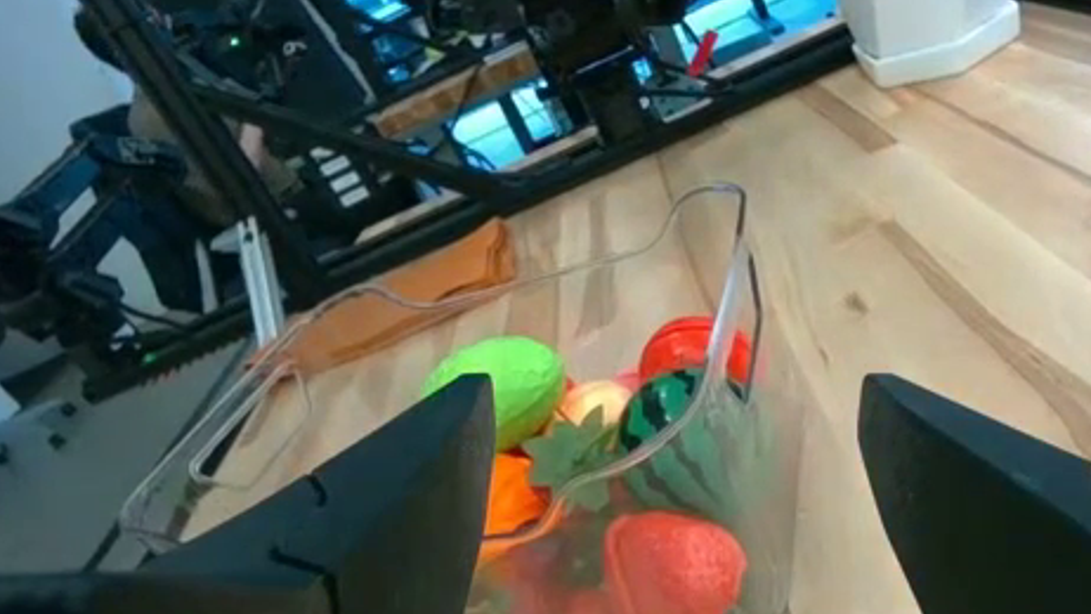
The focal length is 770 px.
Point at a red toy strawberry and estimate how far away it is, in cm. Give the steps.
Position in the image: (678, 563)
Edges: (608, 582), (740, 582)
Apparent size = 740 - 608 = 132 px
Actual size ≈ 4.5 cm
Depth = focal length × actual size / apparent size = 770 × 4.5 / 132 = 26.2 cm
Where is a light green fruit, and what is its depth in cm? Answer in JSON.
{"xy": [520, 362], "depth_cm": 32.5}
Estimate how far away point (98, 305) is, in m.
0.748
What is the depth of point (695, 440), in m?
0.246
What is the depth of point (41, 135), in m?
3.312
